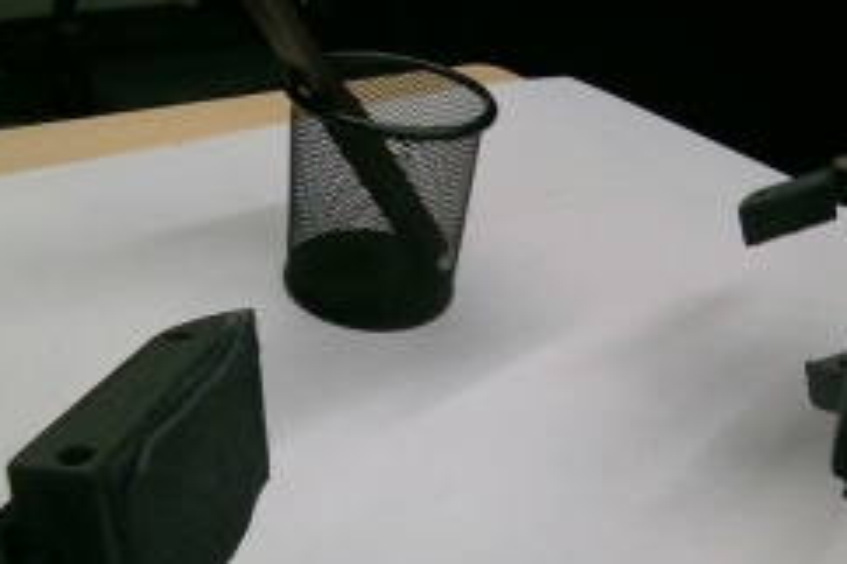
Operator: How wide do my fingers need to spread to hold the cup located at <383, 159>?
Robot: 0.075 metres
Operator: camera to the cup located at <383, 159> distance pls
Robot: 0.297 metres
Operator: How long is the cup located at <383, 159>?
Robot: 0.125 metres
